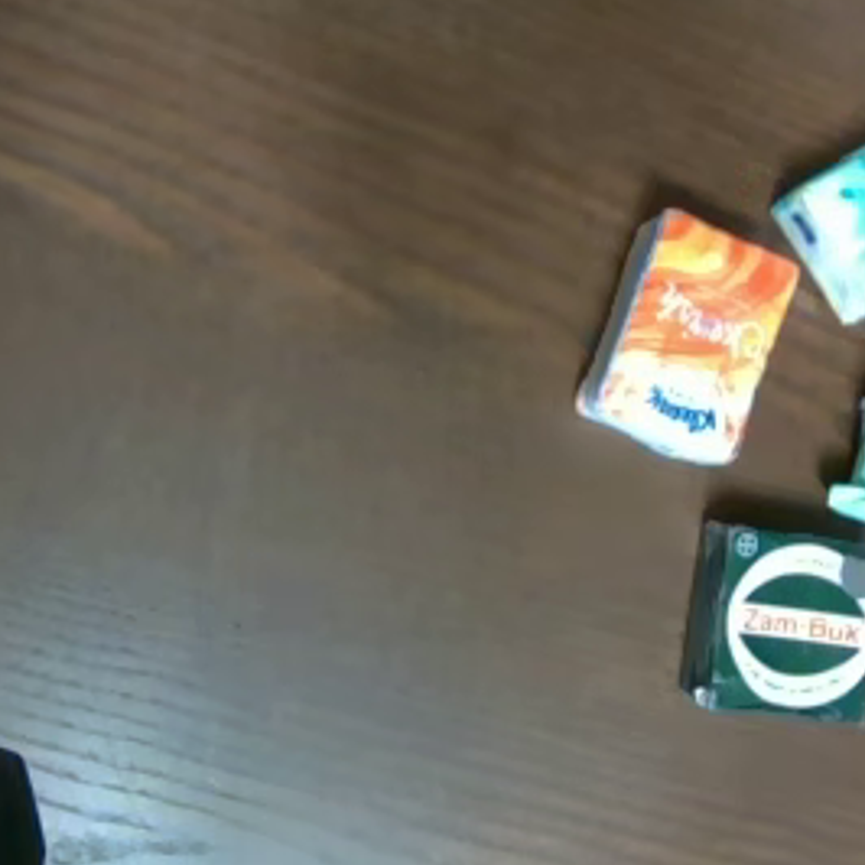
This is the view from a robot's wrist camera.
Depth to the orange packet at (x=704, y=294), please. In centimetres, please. The camera is 35.1 cm from the orange packet at (x=704, y=294).
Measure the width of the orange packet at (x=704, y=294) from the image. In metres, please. Close to 0.054 m.
